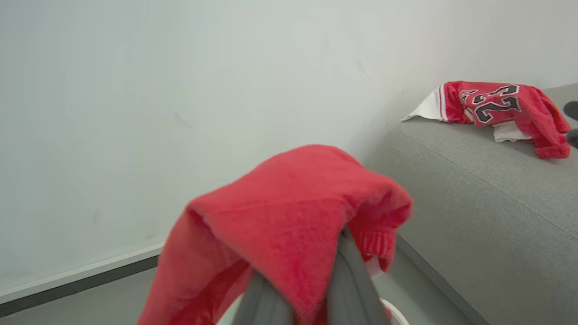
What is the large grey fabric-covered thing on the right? A sofa, seen in part
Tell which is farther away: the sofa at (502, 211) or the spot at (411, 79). the spot at (411, 79)
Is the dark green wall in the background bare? The wall is bare in view, but it is white rather than dark green.
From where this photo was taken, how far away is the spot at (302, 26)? 56.2 cm
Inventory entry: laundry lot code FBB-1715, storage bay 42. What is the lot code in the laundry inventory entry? The laundry lot code is FBB-1715.
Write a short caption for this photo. A gripper holds up a piece of red fabric while a red jersey lies nearby.
